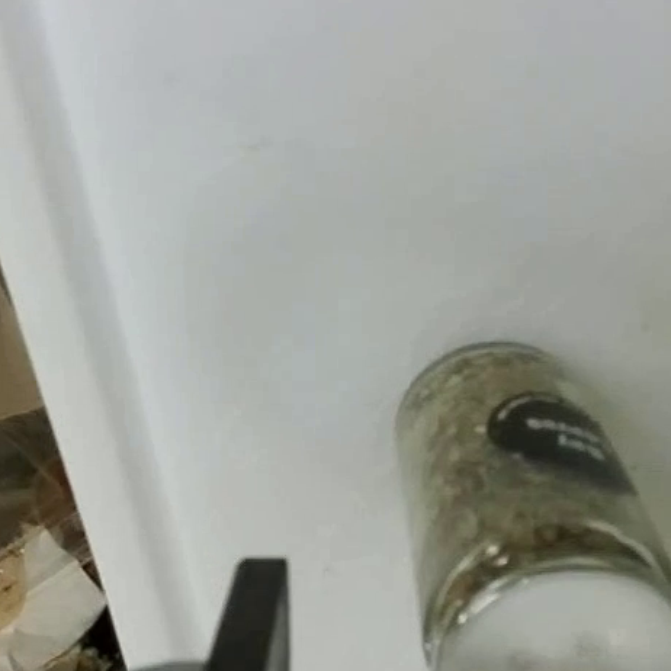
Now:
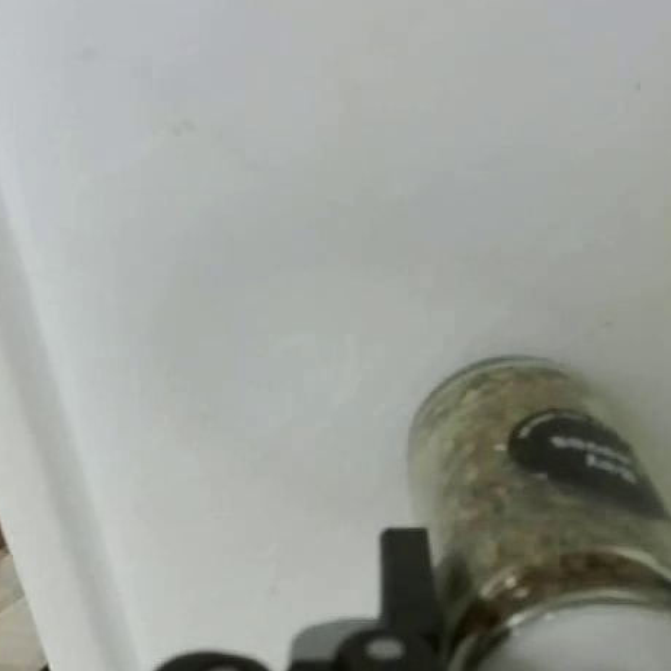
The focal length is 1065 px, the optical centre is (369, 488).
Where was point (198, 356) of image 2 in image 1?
[264, 353]
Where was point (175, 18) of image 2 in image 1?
[254, 45]
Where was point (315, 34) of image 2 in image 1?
[383, 60]
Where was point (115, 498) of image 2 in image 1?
[183, 483]
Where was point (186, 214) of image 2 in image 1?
[258, 223]
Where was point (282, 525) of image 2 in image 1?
[337, 509]
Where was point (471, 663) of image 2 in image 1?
moved
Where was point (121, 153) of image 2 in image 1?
[200, 167]
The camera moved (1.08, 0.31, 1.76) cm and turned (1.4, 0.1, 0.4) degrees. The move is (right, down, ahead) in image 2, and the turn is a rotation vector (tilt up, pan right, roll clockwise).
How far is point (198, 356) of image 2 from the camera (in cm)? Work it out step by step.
Same point in image 1: (264, 353)
Lens distortion: small
Corrected for the turn = (264, 353) rotated by (-1.4, -0.1, -0.4) degrees = (262, 380)
Parallax in x = 262 - 198 = 64 px
Pixels from centre = 262 - 369 = -107 px
Depth = (focal length * move right - pixels from centre * move ahead) / parallax = (1065 * 1.08 - (-107) * 1.76) / 64 = (1150.2 - (-188.32)) / 64 = 1338.52 / 64 = 20.9 cm
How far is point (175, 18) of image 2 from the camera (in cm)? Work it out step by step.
Same point in image 1: (254, 45)
Lens distortion: small
Corrected for the turn = (254, 45) rotated by (-1.4, -0.1, -0.4) degrees = (250, 76)
Parallax in x = 250 - 175 = 75 px
Pixels from centre = 250 - 369 = -119 px
Depth = (focal length * move right - pixels from centre * move ahead) / parallax = (1065 * 1.08 - (-119) * 1.76) / 75 = (1150.2 - (-209.44)) / 75 = 1359.64 / 75 = 18.1 cm
